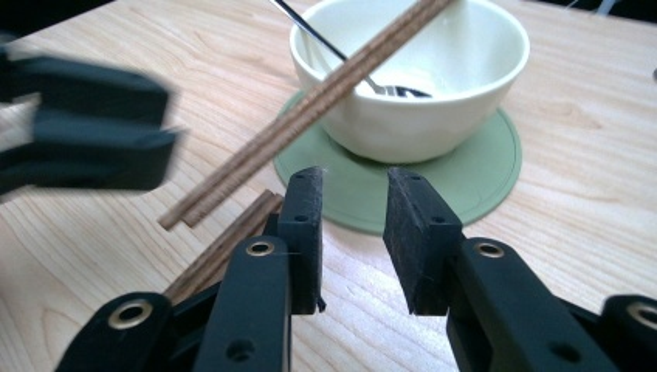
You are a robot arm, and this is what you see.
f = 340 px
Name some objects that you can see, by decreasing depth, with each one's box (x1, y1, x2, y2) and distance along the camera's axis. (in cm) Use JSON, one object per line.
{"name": "metal spoon", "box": [270, 0, 431, 98], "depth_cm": 21.1}
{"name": "white bowl", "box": [290, 0, 530, 164], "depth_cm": 20.7}
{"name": "green round placemat", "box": [274, 110, 522, 234], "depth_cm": 19.7}
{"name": "brown wooden chopstick", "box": [164, 191, 284, 304], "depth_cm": 16.7}
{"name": "brown wooden chopstick", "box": [160, 0, 451, 229], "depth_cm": 10.6}

